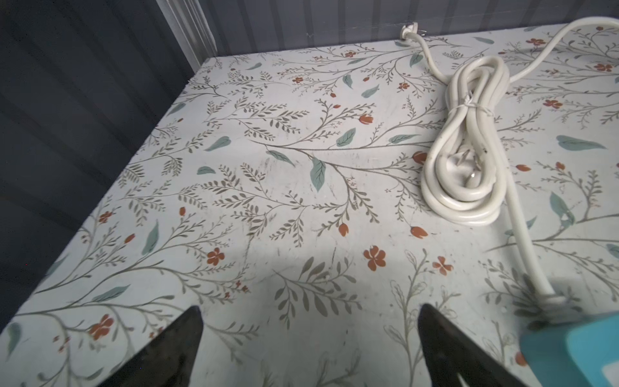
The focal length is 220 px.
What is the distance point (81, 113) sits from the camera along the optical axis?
0.251 m

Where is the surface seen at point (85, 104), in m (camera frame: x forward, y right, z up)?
(0.254, -0.264, 0.097)

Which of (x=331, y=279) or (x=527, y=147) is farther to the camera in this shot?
(x=527, y=147)

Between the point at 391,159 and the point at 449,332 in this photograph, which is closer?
the point at 449,332

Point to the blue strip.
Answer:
(576,352)

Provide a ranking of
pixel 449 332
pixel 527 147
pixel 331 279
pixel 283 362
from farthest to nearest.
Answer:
1. pixel 527 147
2. pixel 331 279
3. pixel 283 362
4. pixel 449 332

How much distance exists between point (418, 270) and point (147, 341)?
19.6cm

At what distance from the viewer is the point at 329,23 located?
1.236 ft

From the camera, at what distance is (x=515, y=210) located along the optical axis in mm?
147

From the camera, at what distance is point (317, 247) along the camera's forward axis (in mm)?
172

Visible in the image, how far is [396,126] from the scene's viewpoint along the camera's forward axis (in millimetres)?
234

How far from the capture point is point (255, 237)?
18.5 cm

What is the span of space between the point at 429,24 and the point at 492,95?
24.7 centimetres

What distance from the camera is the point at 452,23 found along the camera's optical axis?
13.93 inches

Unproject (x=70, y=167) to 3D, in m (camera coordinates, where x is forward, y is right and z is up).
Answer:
(0.242, -0.267, 0.027)

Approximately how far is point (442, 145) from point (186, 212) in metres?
0.235

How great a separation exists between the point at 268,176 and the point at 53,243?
23.7cm

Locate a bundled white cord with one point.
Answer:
(469,150)

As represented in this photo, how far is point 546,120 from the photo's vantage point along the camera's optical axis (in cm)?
21.1
